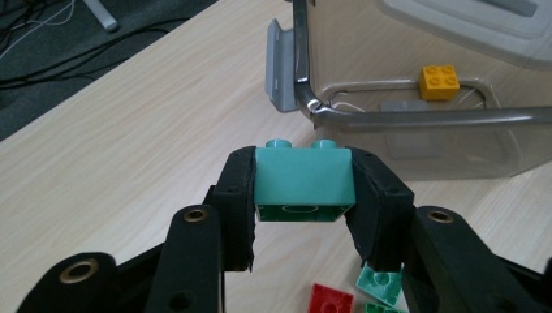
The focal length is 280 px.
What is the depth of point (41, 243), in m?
0.286
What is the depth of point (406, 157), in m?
0.220
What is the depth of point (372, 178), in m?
0.082
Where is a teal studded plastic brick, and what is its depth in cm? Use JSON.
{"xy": [303, 192], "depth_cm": 9.2}
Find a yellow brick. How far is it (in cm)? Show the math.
Pixel: (438, 81)
Edges: (438, 65), (438, 99)
Span in pixels = 99 - 65 = 34 px
Actual span ≈ 3.8 cm
Distance from the camera = focal length · actual span / span in pixels = 280 · 3.8 / 34 = 31.3 cm
